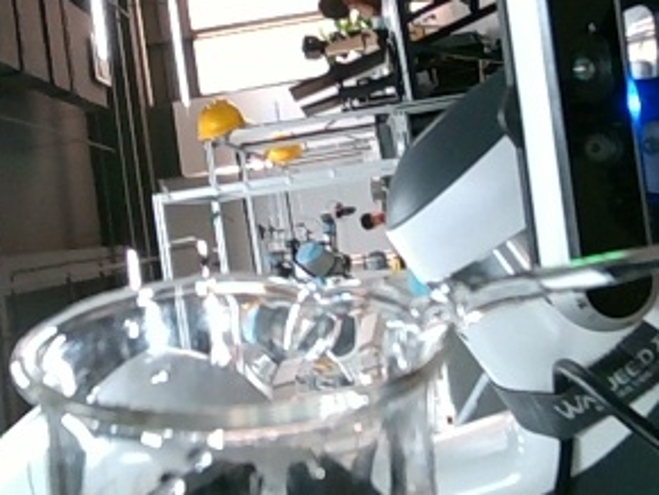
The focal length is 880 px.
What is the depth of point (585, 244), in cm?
19.4
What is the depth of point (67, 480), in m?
0.099
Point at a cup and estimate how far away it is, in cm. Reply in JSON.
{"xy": [239, 421], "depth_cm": 9.2}
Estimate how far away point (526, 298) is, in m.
0.230
